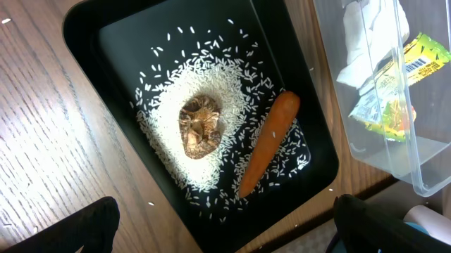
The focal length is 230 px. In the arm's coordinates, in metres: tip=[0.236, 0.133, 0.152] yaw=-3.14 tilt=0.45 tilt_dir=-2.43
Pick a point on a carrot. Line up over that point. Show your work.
Carrot: at (285, 106)
Where the gripper would land: (174, 134)
Error right in the picture ≈ 0.116 m
Error up in the picture ≈ 0.030 m
Picture right, in the arm's axes = (cos(yaw), sin(yaw)) = (cos(-3.14), sin(-3.14)) = (-1.000, -0.002)
Picture up, in the arm's axes = (-sin(yaw), cos(yaw)) = (0.002, -1.000)
Move = error right × picture right + error up × picture up = 0.116 × (-1.000, -0.002) + 0.030 × (0.002, -1.000) = (-0.116, -0.030) m
New position = tip + move = (0.236, 0.133) + (-0.116, -0.030) = (0.120, 0.103) m
Distance to move = √((-0.116)² + (-0.030)²) = 0.120 m
Lined up before moving (within 0.02 m)? 0.120 ≥ 0.02, so no
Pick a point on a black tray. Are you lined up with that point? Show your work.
Black tray: at (221, 237)
Where the gripper would land: (174, 134)
Error right in the picture ≈ 0.050 m
Error up in the picture ≈ -0.128 m
Picture right, in the arm's axes = (cos(yaw), sin(yaw)) = (cos(-3.14), sin(-3.14)) = (-1.000, -0.002)
Picture up, in the arm's axes = (-sin(yaw), cos(yaw)) = (0.002, -1.000)
Move = error right × picture right + error up × picture up = 0.050 × (-1.000, -0.002) + (-0.128) × (0.002, -1.000) = (-0.050, 0.128) m
New position = tip + move = (0.236, 0.133) + (-0.050, 0.128) = (0.186, 0.261) m
Distance to move = √((-0.050)² + 0.128²) = 0.137 m
Lined up (within 0.02 m)? 0.137 ≥ 0.02, so no
